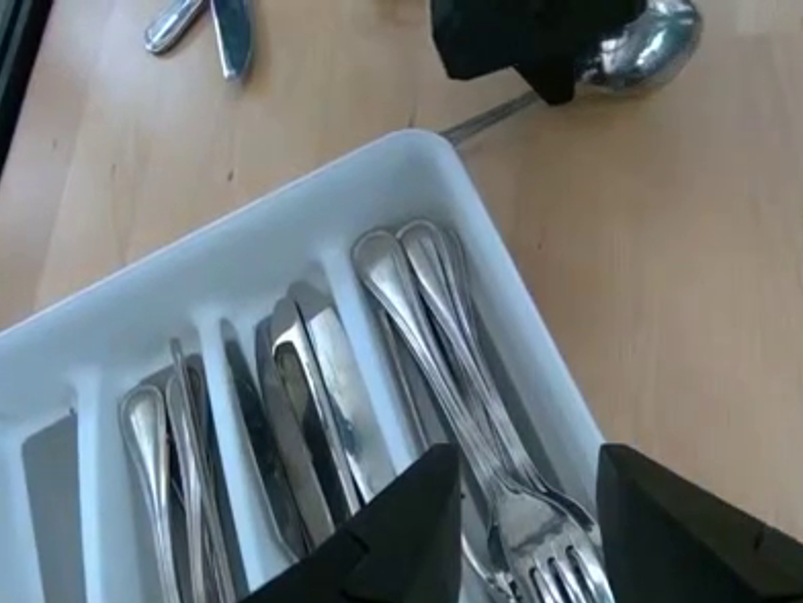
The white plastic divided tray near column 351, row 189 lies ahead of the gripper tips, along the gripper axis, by 16.8 cm.
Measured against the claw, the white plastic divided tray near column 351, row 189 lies left.
